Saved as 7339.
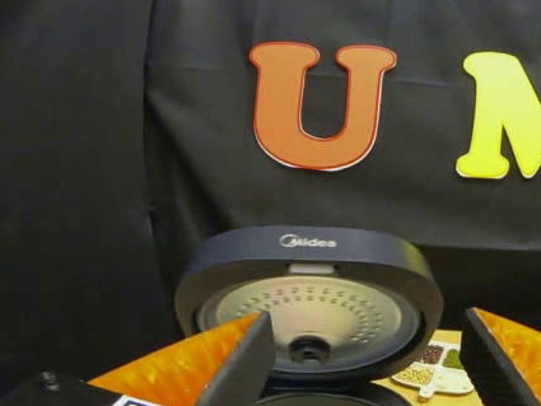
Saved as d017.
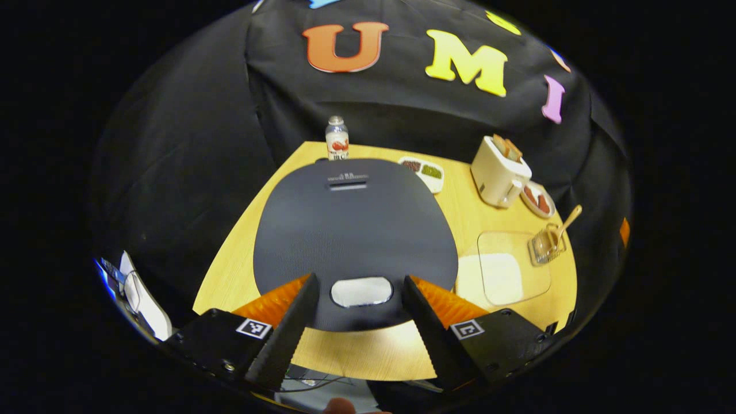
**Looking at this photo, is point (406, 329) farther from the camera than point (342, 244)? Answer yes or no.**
Yes

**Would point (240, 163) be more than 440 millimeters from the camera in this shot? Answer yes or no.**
Yes

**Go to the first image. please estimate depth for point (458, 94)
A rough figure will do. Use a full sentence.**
The depth of point (458, 94) is 715 millimeters.

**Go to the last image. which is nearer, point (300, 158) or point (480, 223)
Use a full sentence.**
When point (300, 158) and point (480, 223) are compared by distance to the camera, the closer is point (480, 223).

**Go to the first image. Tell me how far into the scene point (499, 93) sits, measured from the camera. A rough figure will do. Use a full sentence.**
Point (499, 93) lies at roughly 684 millimeters from the camera.

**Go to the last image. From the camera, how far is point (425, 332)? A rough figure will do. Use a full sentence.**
The depth of point (425, 332) is 84 millimeters.

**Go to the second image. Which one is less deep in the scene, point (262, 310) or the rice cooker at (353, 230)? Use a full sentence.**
Between the rice cooker at (353, 230) and point (262, 310), the nearer to the camera turns out to be point (262, 310).

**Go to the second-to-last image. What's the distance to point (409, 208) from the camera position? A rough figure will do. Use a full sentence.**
The picture puts point (409, 208) at a depth of 794 millimeters.

